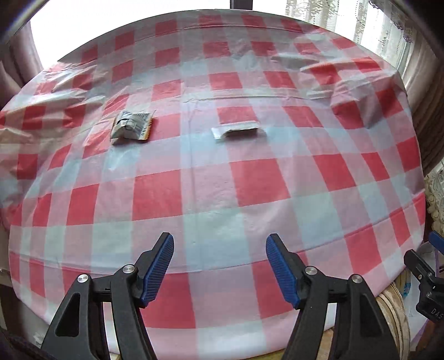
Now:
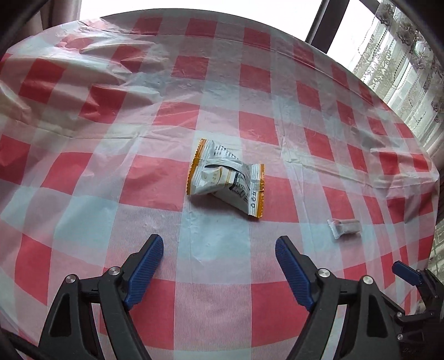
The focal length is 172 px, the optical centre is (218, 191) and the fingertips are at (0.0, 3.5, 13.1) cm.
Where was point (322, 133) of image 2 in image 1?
[230, 71]
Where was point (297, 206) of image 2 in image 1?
[182, 127]
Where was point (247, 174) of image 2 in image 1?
[139, 119]
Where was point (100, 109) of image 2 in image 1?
[73, 119]
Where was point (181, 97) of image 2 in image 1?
[118, 93]
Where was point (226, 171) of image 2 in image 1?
[122, 121]
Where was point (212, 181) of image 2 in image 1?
[116, 129]
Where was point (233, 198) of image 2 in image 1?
[130, 134]
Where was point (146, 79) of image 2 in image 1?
[96, 91]
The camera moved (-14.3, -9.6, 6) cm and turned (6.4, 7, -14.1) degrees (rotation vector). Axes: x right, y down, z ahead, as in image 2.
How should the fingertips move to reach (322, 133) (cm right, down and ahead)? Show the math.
Match in image 1: (230, 71)
Lens distortion: too large to triangulate
Depth by eye ≈ 25.1 cm
Right of the camera ≈ 18.3 cm
Down from the camera ≈ -10.3 cm
Offset = (right, down, depth) - fingertips = (18.3, -10.3, 25.1) - (0.0, 3.5, 13.1) = (18.3, -13.8, 12.0) cm
Between the fingers? no
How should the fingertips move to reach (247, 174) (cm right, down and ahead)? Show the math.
Match in image 1: (139, 119)
Lens distortion: too large to triangulate
Depth by eye ≈ 15.4 cm
Right of the camera = (x - centre x) · depth / focal length = (247 - 218) · 15.4 / 172 = 2.6 cm
Down from the camera = (y - centre y) · depth / focal length = (174 - 191) · 15.4 / 172 = -1.5 cm
Offset = (right, down, depth) - fingertips = (2.6, -1.5, 15.4) - (0.0, 3.5, 13.1) = (2.6, -5.0, 2.3) cm
Between the fingers? no
